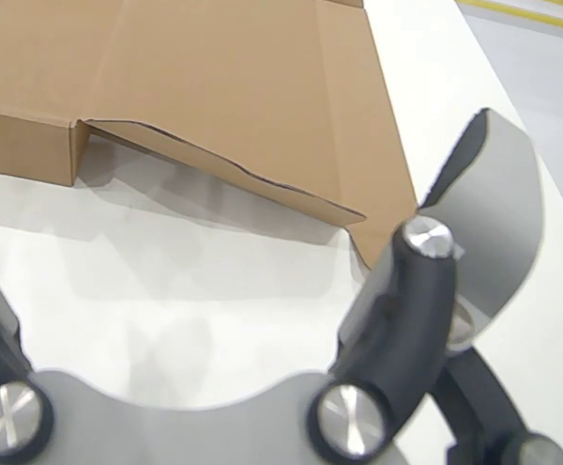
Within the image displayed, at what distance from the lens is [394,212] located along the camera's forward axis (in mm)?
372

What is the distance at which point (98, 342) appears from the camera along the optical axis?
0.856 ft

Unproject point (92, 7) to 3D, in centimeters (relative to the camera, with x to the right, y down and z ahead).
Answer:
(-18.1, -21.6, 38.4)

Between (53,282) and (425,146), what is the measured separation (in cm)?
33.1

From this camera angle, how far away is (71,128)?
244 mm

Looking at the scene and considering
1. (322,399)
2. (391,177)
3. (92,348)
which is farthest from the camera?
(391,177)

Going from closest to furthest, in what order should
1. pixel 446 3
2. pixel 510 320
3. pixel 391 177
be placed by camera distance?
pixel 510 320, pixel 391 177, pixel 446 3

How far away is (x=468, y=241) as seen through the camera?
3.78 inches

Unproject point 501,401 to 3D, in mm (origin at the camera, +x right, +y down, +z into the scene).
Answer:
(36, 28, 91)

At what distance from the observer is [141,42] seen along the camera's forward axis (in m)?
0.298

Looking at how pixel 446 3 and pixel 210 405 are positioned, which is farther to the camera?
pixel 446 3

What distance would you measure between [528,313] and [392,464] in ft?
1.121

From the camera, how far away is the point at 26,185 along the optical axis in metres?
0.285

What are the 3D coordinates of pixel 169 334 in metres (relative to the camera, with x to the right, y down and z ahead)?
(-0.065, 0.060, 0.277)

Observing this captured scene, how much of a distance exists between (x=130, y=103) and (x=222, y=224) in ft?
0.348

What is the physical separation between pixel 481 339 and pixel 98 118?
0.939 ft

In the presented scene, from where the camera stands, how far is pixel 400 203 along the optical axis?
1.244 feet

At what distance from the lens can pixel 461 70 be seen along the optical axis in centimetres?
51.1

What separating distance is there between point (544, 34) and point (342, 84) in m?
2.495

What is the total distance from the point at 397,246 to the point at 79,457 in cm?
6.1

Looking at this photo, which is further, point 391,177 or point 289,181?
point 391,177

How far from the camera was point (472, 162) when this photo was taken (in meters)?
0.098

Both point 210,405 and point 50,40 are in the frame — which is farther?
point 50,40
